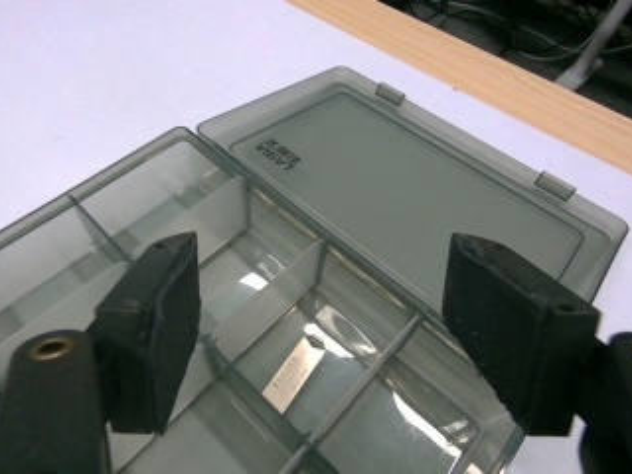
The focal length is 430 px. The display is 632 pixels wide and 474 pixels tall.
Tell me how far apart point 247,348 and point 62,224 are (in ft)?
0.334

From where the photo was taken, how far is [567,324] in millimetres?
69

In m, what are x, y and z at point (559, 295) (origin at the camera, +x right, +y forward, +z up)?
(0.041, 0.075, -0.010)

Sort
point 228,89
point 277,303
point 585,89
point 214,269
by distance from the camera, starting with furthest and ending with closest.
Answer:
point 585,89, point 228,89, point 214,269, point 277,303

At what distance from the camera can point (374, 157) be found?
26.4 centimetres

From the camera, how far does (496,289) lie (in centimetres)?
8.3

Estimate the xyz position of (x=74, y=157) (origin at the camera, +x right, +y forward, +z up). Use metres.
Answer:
(-0.146, 0.248, 0.048)

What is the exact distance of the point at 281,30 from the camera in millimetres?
344

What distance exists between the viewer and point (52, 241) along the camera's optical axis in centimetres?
18.9

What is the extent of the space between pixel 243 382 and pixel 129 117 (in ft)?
0.644

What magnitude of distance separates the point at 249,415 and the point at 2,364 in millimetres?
93

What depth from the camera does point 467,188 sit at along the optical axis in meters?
0.255

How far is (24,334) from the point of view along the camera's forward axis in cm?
14.3

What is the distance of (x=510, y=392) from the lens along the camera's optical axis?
0.261ft

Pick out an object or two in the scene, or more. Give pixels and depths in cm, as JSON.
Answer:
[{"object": "open organizer box", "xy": [46, 267], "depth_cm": 19.6}, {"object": "small silver plate", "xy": [293, 372], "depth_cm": 18.8}]

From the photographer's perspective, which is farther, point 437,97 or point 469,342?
point 437,97

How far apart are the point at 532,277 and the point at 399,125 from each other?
216mm

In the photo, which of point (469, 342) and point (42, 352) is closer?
point (42, 352)
